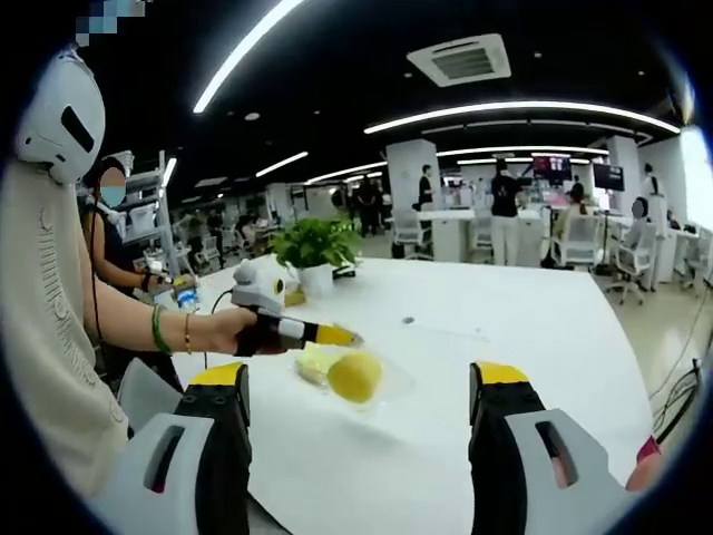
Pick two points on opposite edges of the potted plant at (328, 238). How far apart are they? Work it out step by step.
Real size: about 28.3 cm
Opposite edges: (296, 268), (347, 222)
Size in the image = sqrt((347 - 296)^2 + (268 - 222)^2) = 69 px
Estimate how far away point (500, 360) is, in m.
0.419
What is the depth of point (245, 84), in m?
1.926
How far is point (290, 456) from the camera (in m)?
0.276
